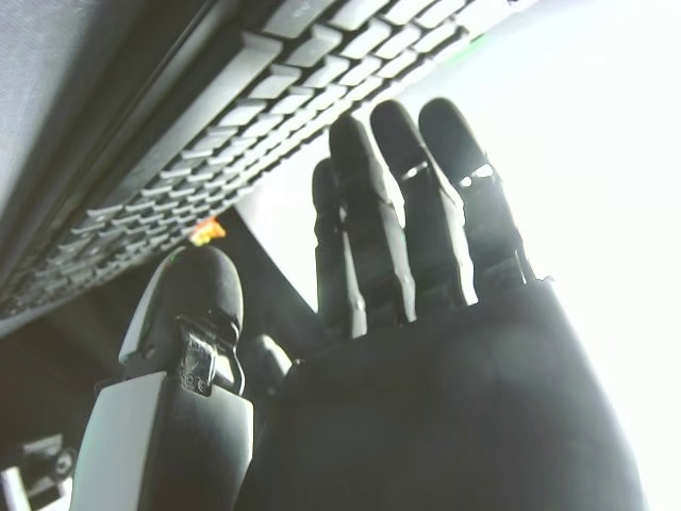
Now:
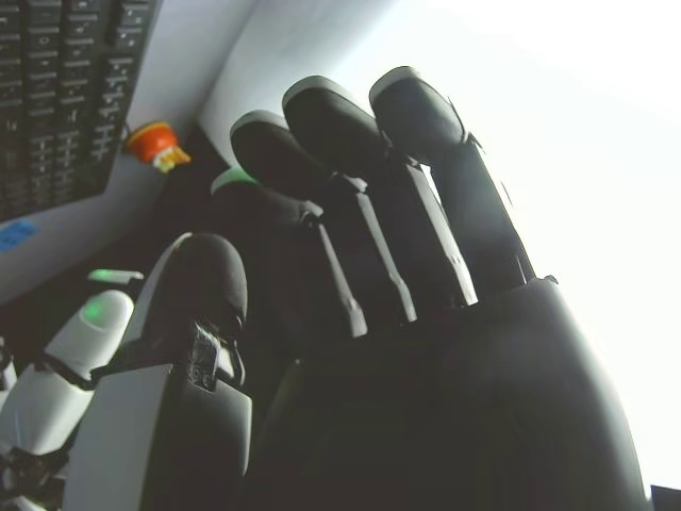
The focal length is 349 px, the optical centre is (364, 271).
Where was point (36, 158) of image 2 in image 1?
[117, 258]
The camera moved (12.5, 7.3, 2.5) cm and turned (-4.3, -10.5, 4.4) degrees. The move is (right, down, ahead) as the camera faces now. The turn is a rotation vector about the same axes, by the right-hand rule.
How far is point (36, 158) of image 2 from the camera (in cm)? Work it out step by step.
Match in image 1: (117, 258)
Lens distortion: small
With the camera's turn undone = (117, 258) rotated by (4.3, 10.5, -4.4) degrees = (201, 249)
Shift in x = 201 − 36 = 165 px
Pixels from centre = 201 − 364 = -163 px
Depth = (focal length × move right − pixels from centre × move ahead) ÷ shift = (349 × 12.5 − (-163) × 2.5) ÷ 165 = (4362.5 − (-407.5)) ÷ 165 = 4770 ÷ 165 = 28.9 cm
